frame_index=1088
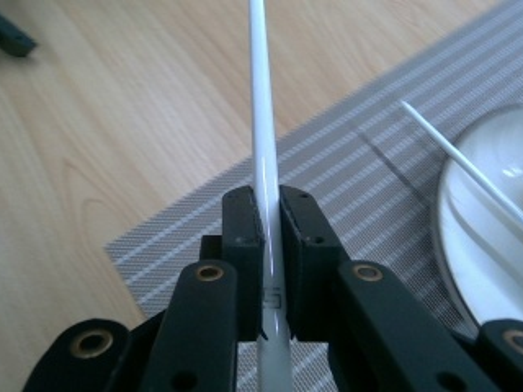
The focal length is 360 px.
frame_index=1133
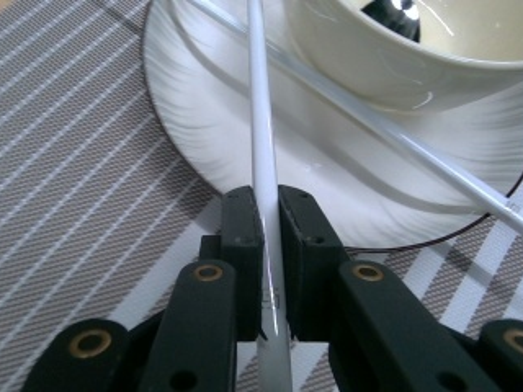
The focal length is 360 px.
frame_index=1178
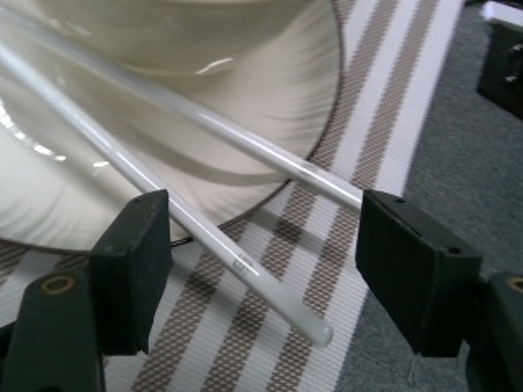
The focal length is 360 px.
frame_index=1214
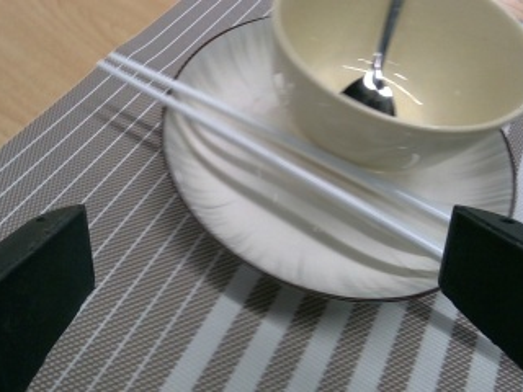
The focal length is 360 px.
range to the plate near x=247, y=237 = 6.7 inches.
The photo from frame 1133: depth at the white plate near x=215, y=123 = 6.5 inches.
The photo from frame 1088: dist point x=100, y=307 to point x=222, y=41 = 7.8 inches.
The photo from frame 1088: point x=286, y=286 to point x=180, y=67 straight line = 8.1 inches.
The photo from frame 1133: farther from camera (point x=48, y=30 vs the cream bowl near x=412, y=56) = Point x=48, y=30.
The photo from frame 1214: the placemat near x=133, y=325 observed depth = 6.2 inches.
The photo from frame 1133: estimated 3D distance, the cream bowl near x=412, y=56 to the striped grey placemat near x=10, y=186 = 6.6 inches.
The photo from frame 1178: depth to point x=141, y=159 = 5.3 inches.
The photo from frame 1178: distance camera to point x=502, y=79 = 45.0 inches.
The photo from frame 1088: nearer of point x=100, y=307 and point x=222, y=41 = Point x=100, y=307.
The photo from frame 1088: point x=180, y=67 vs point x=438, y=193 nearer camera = Point x=438, y=193.
